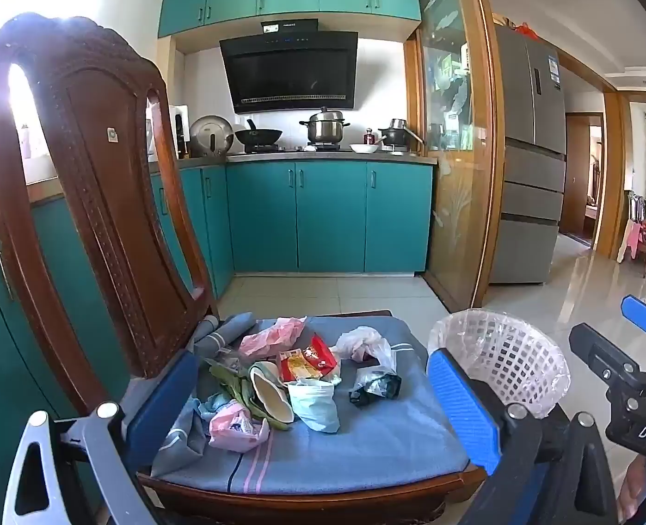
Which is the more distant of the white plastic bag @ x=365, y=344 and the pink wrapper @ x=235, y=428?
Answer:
white plastic bag
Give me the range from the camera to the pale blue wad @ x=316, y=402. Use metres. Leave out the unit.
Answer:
0.323
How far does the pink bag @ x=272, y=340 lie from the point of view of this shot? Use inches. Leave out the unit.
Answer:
17.8
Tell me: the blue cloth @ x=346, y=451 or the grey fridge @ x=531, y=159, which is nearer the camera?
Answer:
blue cloth
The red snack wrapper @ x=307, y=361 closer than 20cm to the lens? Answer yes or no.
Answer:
No
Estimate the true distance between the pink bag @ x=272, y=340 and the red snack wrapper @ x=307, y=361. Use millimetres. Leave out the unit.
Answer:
84
